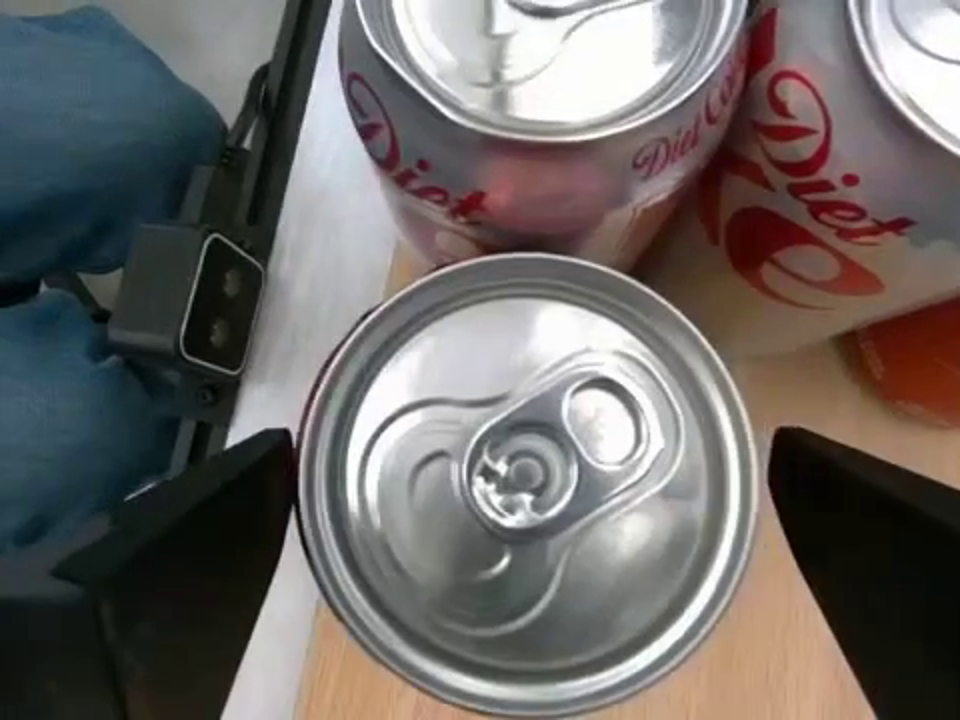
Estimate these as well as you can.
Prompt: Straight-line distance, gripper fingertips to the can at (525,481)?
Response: 2.0 centimeters

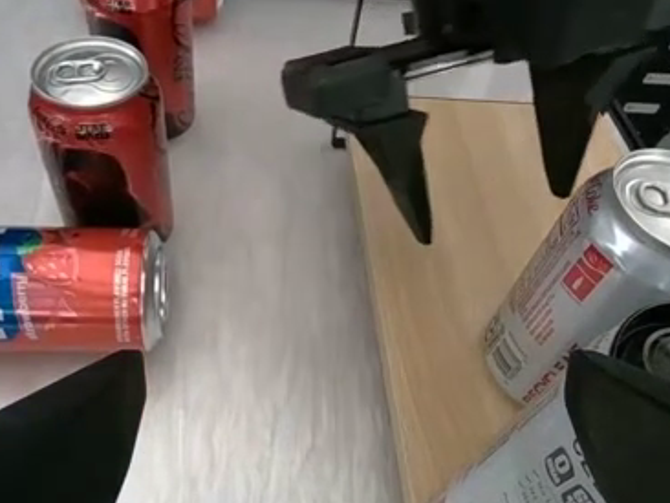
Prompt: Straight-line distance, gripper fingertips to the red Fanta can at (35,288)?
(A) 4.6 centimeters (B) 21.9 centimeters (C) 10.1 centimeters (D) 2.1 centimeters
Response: (B)

